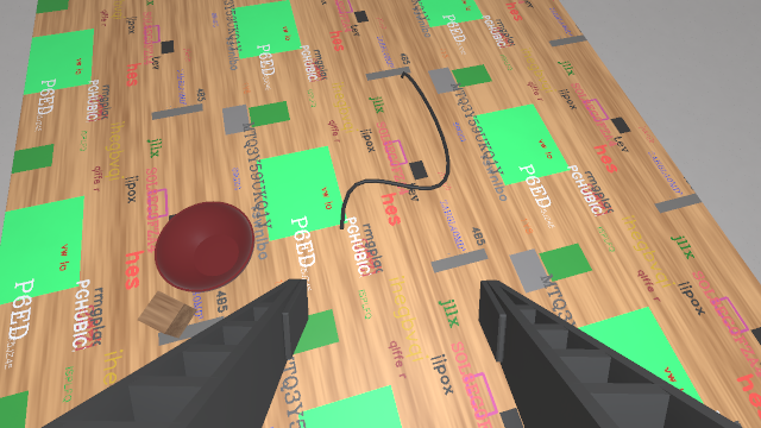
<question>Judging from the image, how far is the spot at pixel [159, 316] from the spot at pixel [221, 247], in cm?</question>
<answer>8.6</answer>
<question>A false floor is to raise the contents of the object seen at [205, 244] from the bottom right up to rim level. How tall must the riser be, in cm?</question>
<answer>3.1</answer>
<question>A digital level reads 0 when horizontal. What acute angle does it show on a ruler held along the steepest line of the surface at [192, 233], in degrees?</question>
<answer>45</answer>
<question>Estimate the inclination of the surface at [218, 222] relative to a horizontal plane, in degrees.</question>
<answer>45</answer>
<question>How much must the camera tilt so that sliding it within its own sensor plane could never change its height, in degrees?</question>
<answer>26</answer>
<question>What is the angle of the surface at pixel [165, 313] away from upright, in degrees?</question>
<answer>90</answer>
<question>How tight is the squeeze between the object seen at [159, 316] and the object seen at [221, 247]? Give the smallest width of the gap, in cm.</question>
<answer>0.9</answer>
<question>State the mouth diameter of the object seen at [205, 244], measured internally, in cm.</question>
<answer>9.0</answer>
